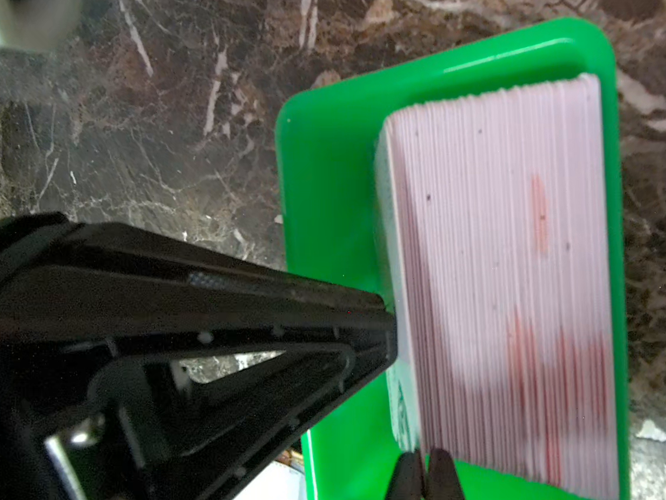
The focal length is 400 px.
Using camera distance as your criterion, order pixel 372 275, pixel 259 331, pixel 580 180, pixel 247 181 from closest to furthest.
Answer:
pixel 580 180
pixel 259 331
pixel 372 275
pixel 247 181

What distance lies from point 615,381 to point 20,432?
109mm

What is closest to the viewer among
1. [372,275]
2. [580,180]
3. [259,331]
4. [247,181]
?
[580,180]

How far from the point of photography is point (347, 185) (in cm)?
14.2

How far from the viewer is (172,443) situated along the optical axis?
108 millimetres

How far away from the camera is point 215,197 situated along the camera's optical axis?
21.9 cm

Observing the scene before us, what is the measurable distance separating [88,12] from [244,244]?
0.182 m

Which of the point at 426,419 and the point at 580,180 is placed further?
the point at 426,419

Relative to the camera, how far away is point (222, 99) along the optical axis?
8.22 inches

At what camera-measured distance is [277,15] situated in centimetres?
18.1

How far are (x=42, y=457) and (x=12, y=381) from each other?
1.4 centimetres

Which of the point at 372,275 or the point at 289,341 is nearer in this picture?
the point at 289,341

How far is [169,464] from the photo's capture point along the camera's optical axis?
4.08 inches

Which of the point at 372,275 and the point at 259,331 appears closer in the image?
the point at 259,331

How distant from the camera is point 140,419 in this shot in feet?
0.317

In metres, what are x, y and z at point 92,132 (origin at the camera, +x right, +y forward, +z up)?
(-0.147, 0.290, 0.070)

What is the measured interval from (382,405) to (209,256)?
8.5 centimetres

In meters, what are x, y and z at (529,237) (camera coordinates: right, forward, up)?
(0.043, 0.080, 0.003)

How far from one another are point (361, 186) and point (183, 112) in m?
0.128

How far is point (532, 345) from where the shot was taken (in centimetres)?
8.2

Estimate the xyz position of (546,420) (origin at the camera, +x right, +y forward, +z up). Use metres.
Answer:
(0.048, 0.081, -0.036)

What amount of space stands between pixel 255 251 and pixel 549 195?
0.151 meters

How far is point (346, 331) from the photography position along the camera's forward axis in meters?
0.104
